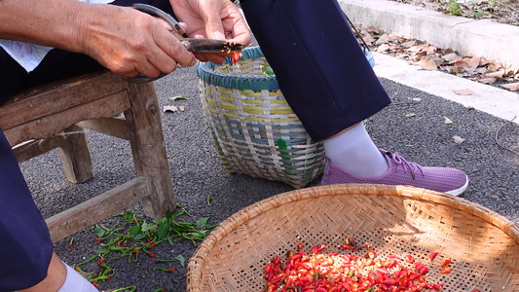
Checking: how far is the shoelace seen at column 405, row 164 from my camera right now? No need to be exact. Answer: approx. 1.3 m
How far does the camera sit from the pair of scissors seen at column 184, row 39? No need to be exact. Answer: approx. 1.1 m
What's the depth to the woven bamboo basket seen at column 256, row 123? No need to be exact. Answer: approx. 1.3 m
